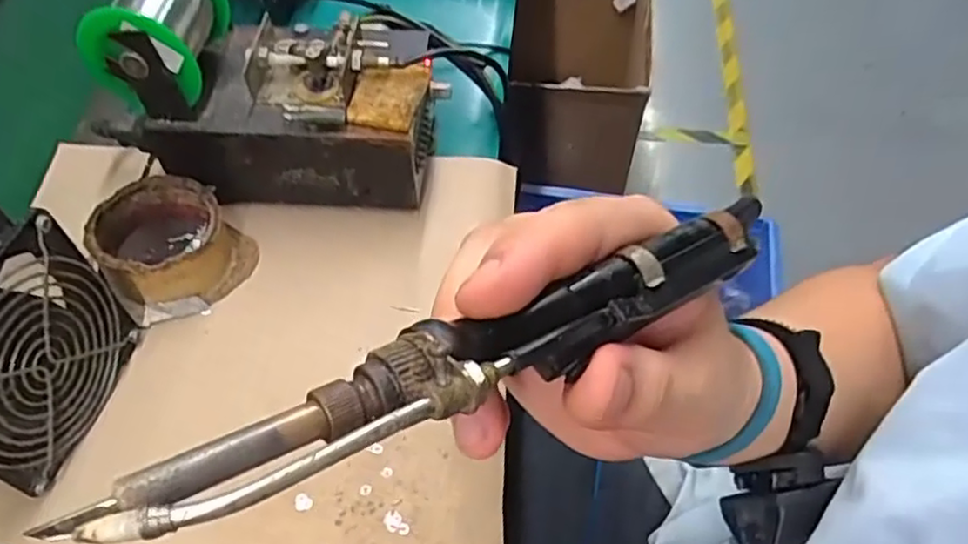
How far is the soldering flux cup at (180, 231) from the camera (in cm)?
45.1
